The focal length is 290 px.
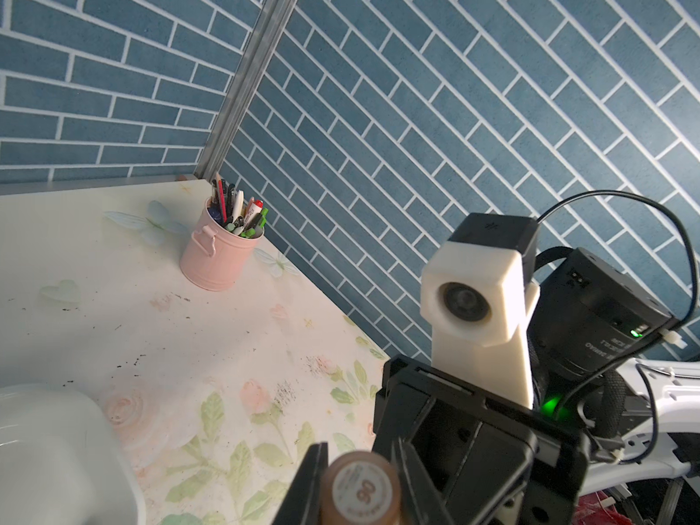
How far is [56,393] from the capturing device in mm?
252

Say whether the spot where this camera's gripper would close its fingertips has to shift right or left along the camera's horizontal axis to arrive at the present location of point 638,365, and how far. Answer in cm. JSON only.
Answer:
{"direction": "right", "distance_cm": 25.1}

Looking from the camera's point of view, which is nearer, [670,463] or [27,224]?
[670,463]

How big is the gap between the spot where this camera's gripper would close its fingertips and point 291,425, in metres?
0.370

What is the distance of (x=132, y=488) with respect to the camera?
0.226m

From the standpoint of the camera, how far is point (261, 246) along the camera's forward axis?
658 millimetres

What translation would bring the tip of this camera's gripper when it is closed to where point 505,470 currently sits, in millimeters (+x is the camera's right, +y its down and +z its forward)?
(60, 22, 20)

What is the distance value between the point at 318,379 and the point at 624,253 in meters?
0.591

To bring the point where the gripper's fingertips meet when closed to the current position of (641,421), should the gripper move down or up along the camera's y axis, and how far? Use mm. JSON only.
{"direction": "down", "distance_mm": 58}

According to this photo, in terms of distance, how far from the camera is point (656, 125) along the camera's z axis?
18.18 inches

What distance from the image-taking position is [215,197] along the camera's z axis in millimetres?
461

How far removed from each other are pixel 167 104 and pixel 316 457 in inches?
25.24

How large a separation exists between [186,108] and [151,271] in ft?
1.045

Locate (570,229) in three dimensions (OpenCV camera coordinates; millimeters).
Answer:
(412, -57, 540)

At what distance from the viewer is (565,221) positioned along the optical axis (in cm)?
54.0

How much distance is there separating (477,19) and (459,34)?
0.032 metres

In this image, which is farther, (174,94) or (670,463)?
(174,94)

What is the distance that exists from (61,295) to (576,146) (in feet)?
2.528

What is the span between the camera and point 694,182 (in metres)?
0.463

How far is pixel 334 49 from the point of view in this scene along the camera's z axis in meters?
0.589

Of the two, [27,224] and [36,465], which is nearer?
[36,465]

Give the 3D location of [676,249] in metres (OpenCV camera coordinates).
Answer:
(0.566, -0.021, 0.494)

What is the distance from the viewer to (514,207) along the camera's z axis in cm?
55.8

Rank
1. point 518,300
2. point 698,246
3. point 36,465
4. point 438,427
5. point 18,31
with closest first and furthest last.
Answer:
1. point 518,300
2. point 438,427
3. point 36,465
4. point 18,31
5. point 698,246

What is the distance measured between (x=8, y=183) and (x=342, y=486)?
1.978ft

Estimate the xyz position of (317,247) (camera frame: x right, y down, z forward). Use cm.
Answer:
(-7.7, -2.9, 71.4)

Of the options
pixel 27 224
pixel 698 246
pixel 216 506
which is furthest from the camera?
pixel 698 246
